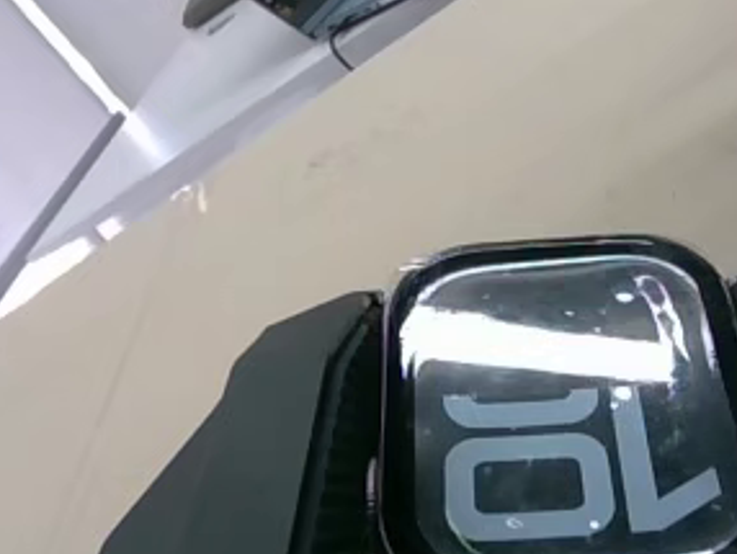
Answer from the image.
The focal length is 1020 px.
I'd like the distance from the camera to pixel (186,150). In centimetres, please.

107.9 centimetres.

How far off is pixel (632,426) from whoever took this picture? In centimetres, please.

8.5 centimetres.

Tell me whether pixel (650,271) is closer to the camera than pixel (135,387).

Yes.

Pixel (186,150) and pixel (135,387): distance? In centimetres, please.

58.6 centimetres.

